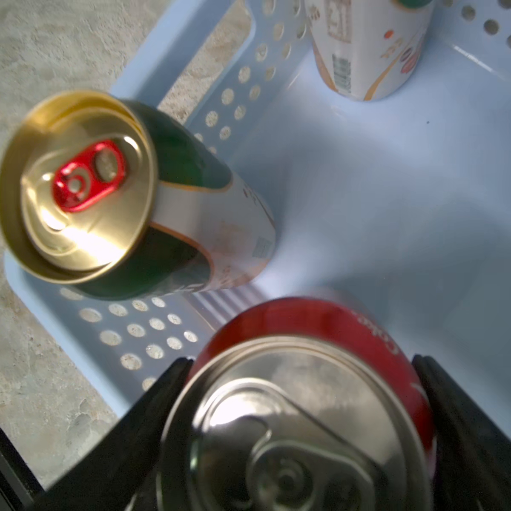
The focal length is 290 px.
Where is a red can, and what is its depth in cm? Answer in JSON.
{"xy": [299, 421], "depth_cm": 6.1}
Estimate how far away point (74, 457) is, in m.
0.199
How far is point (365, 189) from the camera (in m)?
0.184
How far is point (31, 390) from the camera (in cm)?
21.1
